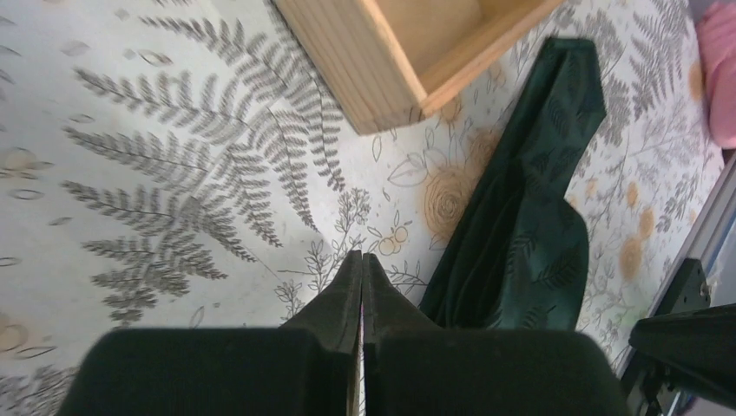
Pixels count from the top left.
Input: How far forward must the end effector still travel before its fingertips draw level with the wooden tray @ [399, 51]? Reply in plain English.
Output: 45mm ahead.
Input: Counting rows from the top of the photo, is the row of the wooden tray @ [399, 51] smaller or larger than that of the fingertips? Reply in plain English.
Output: The row number is smaller for the wooden tray @ [399, 51].
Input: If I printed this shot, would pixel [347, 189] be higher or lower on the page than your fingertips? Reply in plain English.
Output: In the shot, pixel [347, 189] appears higher than the fingertips.
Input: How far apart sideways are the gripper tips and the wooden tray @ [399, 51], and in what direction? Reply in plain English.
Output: Approximately 13mm to the right.
